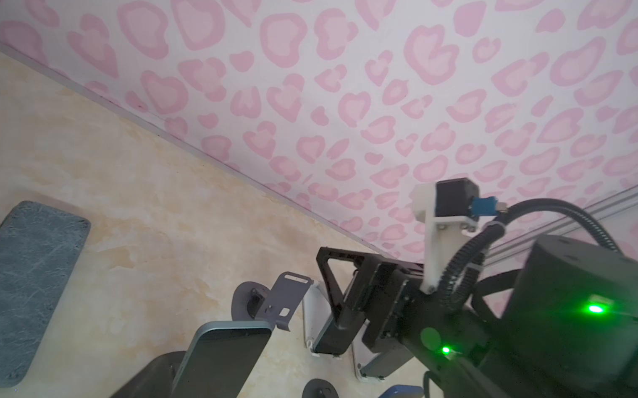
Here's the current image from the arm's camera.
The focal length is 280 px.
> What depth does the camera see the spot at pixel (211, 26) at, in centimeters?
about 40.8 centimeters
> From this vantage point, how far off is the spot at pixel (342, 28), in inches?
about 16.6 inches
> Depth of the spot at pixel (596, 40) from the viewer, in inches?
about 17.9 inches
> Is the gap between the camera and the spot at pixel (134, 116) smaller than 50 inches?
yep
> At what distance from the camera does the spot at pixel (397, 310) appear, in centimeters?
about 22.2 centimeters
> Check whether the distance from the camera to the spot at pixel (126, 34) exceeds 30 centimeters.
yep
